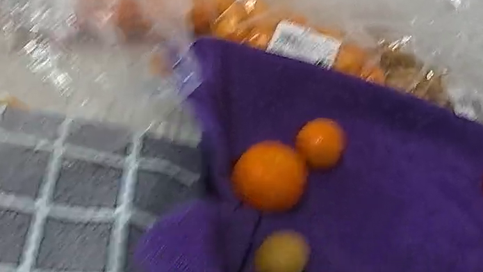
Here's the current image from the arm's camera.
Sharing only one half of the picture, right or left, which half would mostly show the purple towel at 415,262?
1. left 2. right
2. right
In top-left-origin pixel coordinates, is the y of the large orange at 268,174 minus the y of the yellowish fruit at 283,253 negative or positive?
1. negative 2. positive
1. negative
If someone looks at a mirrored copy of this photo, which side, right or left, should they search for the purple towel at 415,262?
1. left 2. right
1. left
